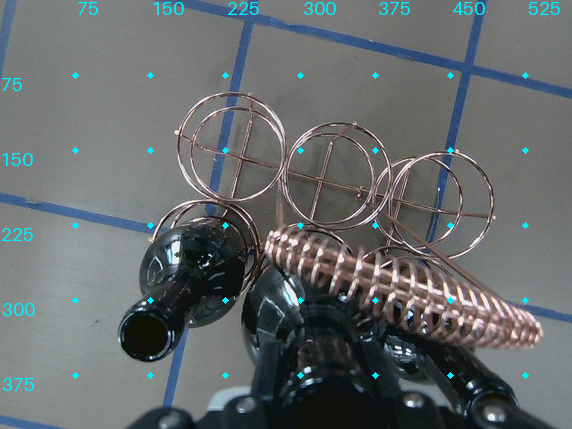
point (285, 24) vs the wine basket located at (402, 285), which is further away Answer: point (285, 24)
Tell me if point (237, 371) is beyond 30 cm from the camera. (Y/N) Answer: Y
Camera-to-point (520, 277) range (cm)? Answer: 45
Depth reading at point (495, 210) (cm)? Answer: 44
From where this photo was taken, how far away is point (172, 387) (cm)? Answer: 45
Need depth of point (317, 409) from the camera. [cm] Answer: 12
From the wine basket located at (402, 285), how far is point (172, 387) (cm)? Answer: 40
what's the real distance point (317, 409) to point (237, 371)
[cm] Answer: 36
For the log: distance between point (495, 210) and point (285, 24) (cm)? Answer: 30
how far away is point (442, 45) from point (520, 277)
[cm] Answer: 26
